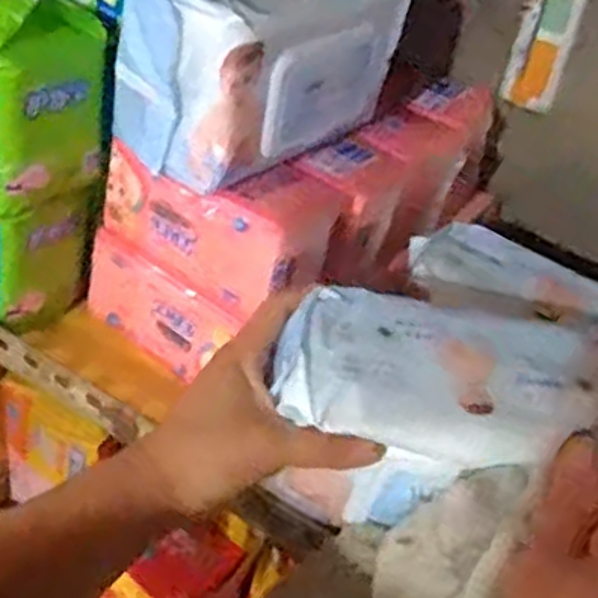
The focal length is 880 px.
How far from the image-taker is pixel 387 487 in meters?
0.417

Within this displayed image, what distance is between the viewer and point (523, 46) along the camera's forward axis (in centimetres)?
61.5

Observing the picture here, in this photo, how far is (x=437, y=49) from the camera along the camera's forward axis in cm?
63.9

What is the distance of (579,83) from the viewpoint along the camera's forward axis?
1.994 ft

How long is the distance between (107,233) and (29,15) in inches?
5.83

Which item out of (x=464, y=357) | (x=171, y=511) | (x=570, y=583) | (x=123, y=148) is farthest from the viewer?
(x=123, y=148)

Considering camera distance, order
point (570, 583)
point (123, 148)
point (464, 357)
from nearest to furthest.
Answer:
1. point (570, 583)
2. point (464, 357)
3. point (123, 148)

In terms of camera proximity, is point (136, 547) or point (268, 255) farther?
point (268, 255)

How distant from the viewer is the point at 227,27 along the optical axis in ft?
1.364

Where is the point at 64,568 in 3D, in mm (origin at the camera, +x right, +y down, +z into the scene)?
(-102, 117, 378)

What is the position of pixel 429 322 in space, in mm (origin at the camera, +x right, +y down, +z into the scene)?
(65, 12, 446)

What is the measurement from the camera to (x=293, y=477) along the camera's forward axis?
0.431 m

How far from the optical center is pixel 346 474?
42.1 centimetres

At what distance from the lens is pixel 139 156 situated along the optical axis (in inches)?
18.98

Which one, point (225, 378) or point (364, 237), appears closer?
point (225, 378)

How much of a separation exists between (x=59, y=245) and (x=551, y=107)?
0.347 metres

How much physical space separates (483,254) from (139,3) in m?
0.270

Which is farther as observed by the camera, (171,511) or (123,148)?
(123,148)

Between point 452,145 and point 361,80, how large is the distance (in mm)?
80

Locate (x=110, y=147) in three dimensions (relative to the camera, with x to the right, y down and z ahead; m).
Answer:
(-0.109, -0.088, 0.506)

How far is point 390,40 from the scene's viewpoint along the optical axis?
20.67 inches

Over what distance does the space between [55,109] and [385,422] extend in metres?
0.240

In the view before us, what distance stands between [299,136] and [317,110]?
0.017m
